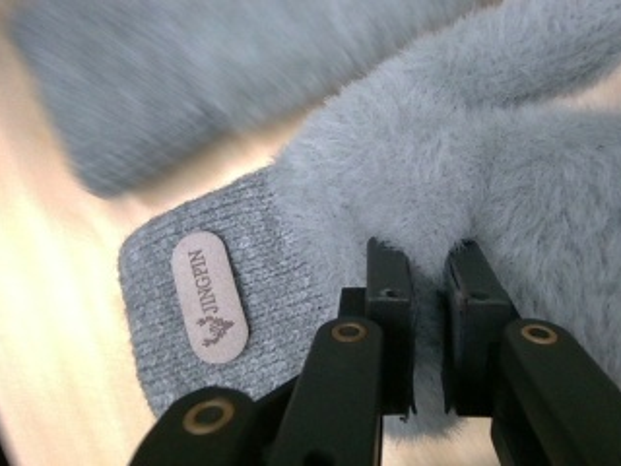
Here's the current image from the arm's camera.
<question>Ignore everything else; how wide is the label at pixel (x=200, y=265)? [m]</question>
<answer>0.014 m</answer>
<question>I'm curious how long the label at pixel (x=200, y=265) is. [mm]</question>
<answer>32 mm</answer>
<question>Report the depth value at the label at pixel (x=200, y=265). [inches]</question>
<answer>4.0 in</answer>
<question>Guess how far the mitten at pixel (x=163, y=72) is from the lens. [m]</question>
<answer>0.150 m</answer>
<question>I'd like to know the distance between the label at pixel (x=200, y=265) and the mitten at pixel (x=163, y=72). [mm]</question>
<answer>88 mm</answer>
